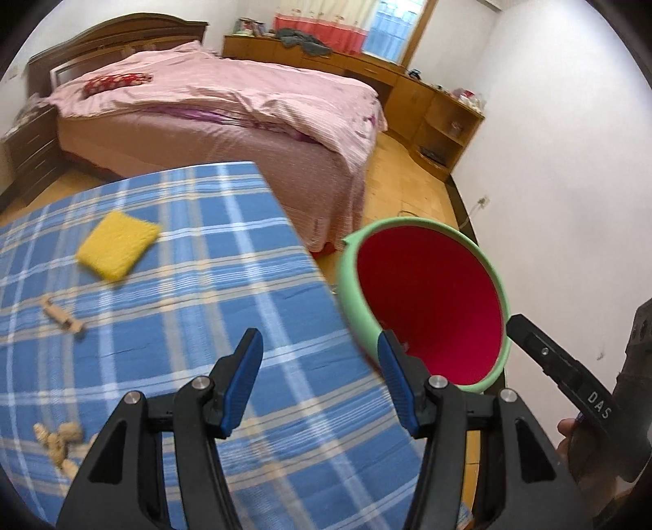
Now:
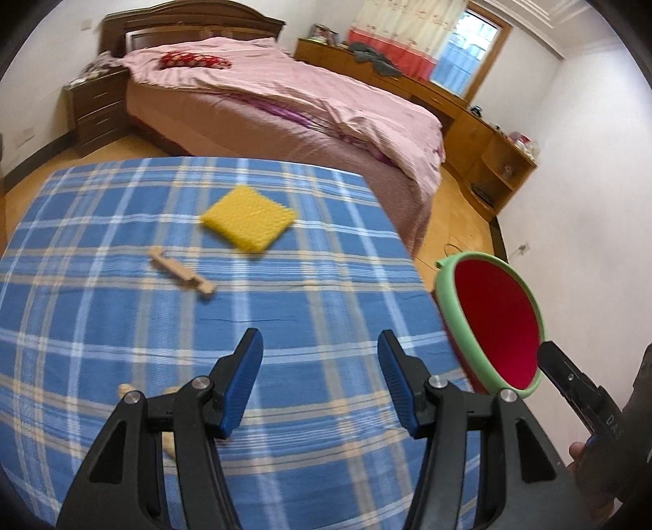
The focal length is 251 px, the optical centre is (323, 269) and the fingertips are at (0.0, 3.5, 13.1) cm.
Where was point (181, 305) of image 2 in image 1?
[64, 347]
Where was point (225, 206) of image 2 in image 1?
[95, 238]
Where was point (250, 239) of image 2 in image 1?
[110, 268]
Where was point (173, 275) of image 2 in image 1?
[55, 320]
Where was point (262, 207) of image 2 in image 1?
[127, 229]
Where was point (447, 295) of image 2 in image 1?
[346, 281]
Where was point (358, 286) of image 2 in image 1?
[222, 295]
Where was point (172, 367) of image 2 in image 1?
[63, 405]
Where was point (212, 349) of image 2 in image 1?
[86, 386]
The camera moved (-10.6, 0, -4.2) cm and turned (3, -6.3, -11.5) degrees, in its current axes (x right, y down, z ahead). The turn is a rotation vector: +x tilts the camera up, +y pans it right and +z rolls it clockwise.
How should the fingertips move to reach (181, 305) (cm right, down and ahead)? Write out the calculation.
Same point in image 1: (64, 347)
Lens distortion: too large to triangulate
Estimated depth ≈ 18.3 cm
Right of the camera ≈ -11.8 cm
Down from the camera ≈ 3.0 cm
Offset = (right, down, depth) - fingertips = (-11.8, 3.0, 18.3) - (0.0, 3.5, 13.1) = (-11.8, -0.5, 5.2) cm
Would the fingertips close on that exact spot? no
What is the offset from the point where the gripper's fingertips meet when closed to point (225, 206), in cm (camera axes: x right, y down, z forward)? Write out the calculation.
Same point in image 1: (95, 238)
Lens distortion: too large to triangulate
Estimated depth ≈ 24.9 cm
Right of the camera ≈ -10.5 cm
Down from the camera ≈ -6.7 cm
Offset = (right, down, depth) - fingertips = (-10.5, -6.7, 24.9) - (0.0, 3.5, 13.1) = (-10.5, -10.2, 11.8) cm
Would the fingertips close on that exact spot? no
